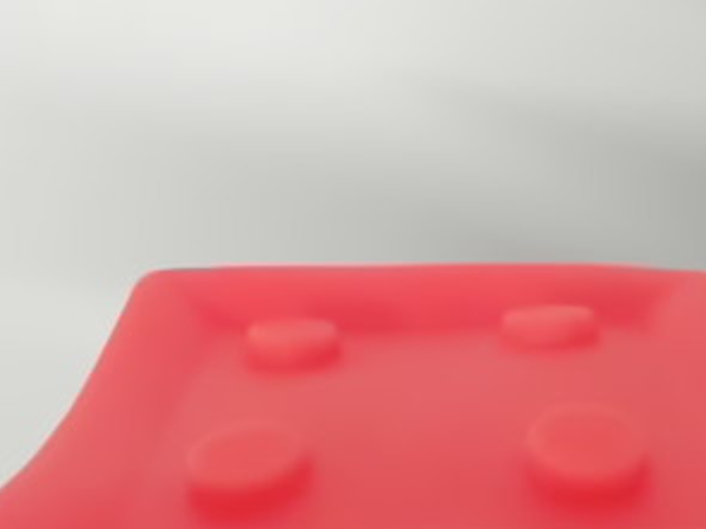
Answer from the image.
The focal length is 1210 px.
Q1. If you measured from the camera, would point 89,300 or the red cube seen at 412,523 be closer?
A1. The red cube seen at 412,523

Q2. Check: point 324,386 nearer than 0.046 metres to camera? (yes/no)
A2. No

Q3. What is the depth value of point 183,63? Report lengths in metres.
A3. Around 0.22 metres

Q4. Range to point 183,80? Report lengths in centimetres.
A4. Around 23 centimetres

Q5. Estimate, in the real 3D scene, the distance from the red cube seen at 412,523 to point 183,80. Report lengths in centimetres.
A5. Around 16 centimetres

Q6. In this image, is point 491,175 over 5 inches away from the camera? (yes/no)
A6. Yes

